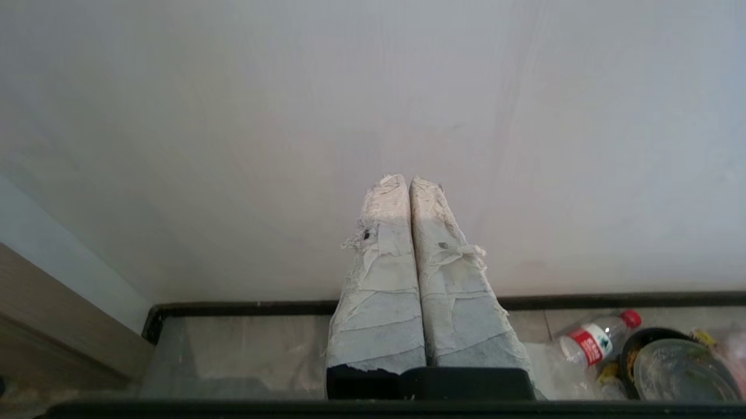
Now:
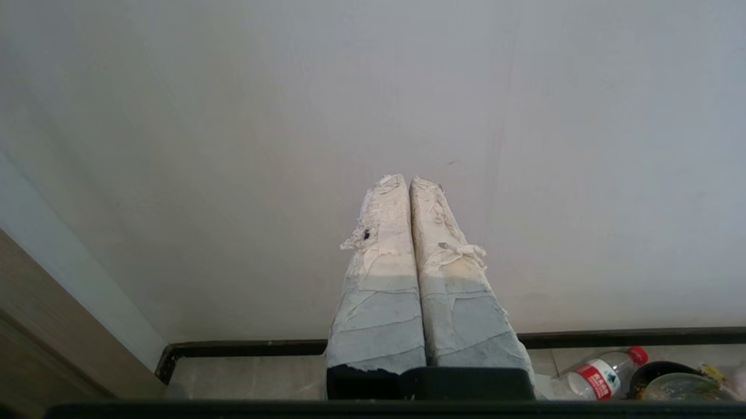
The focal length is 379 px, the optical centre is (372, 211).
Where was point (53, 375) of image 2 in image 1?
[29, 347]
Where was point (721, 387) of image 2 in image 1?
[712, 354]
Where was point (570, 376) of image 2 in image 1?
[562, 340]
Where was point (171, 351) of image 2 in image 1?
[157, 312]
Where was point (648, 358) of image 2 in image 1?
[641, 322]
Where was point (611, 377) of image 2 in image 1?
[603, 342]
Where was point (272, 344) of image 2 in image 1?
[261, 304]
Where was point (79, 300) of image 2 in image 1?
[48, 270]
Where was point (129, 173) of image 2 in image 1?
[82, 134]
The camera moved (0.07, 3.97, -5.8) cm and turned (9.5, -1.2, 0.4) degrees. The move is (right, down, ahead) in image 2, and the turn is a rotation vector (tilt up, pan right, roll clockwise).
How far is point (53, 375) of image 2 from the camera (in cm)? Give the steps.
In image 1: (29, 347)
Lens distortion: small
Without the rotation = (29, 347) rotated by (-9.5, 1.2, -0.4) degrees = (19, 422)
Shift in y = 422 - 375 = 47 px
Pixels from centre = 422 - 211 = 211 px
Depth = (focal length * move down - pixels from centre * move ahead) / shift = (379 * 3.97 - 211 * (-5.8)) / 47 = (1504.63 - (-1223.8)) / 47 = 2728.43 / 47 = 58.1 cm
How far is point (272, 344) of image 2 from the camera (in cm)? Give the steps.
In image 1: (261, 304)
Lens distortion: small
Without the rotation = (261, 304) rotated by (-9.5, 1.2, -0.4) degrees = (264, 374)
Shift in y = 374 - 344 = 30 px
Pixels from centre = 374 - 211 = 163 px
Depth = (focal length * move down - pixels from centre * move ahead) / shift = (379 * 3.97 - 163 * (-5.8)) / 30 = (1504.63 - (-945.4)) / 30 = 2450.03 / 30 = 81.7 cm
